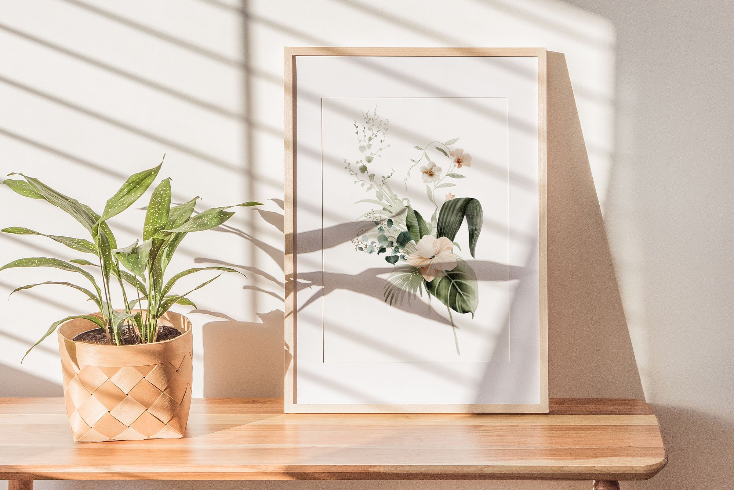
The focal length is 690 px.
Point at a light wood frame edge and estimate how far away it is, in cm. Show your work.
Pixel: (292, 226)
Opposite edges: (400, 49), (406, 411)
Span in pixels = √((406 - 400)² + (411 - 49)²) = 362 px
Actual span ≈ 51.6 cm
Distance from the camera = focal length · actual span / span in pixels = 690 · 51.6 / 362 = 98.4 cm
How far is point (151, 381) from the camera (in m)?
0.885
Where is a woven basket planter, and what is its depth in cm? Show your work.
Pixel: (126, 384)
Opposite edges: (64, 385), (191, 382)
Span in pixels = √((191 - 64)² + (385 - 382)²) = 127 px
Actual span ≈ 16.2 cm
Distance from the camera = focal length · actual span / span in pixels = 690 · 16.2 / 127 = 88.0 cm
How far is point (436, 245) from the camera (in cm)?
99.6
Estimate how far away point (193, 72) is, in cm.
102.2
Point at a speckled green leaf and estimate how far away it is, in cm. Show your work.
Pixel: (66, 284)
Opposite edges: (13, 289), (99, 299)
Span in pixels = √((99 - 13)² + (299 - 289)²) = 87 px
Actual span ≈ 11.2 cm
Distance from the camera = focal length · actual span / span in pixels = 690 · 11.2 / 87 = 88.8 cm
